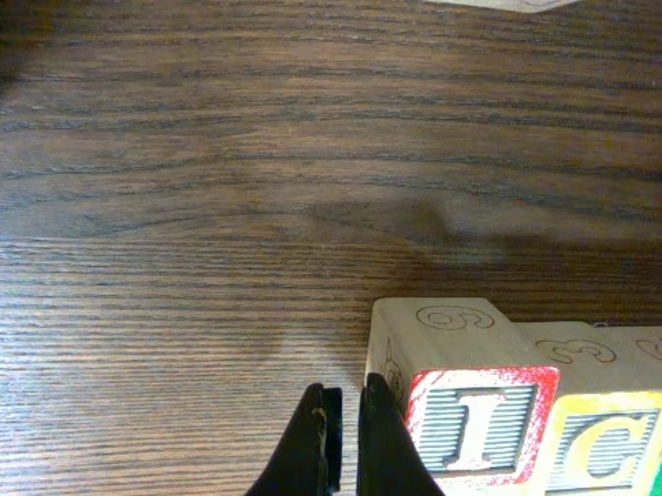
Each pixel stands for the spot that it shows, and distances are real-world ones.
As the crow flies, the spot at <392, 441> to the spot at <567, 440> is 5 cm.
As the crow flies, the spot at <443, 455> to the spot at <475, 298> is 4 cm.
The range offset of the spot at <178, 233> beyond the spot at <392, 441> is 3 cm.
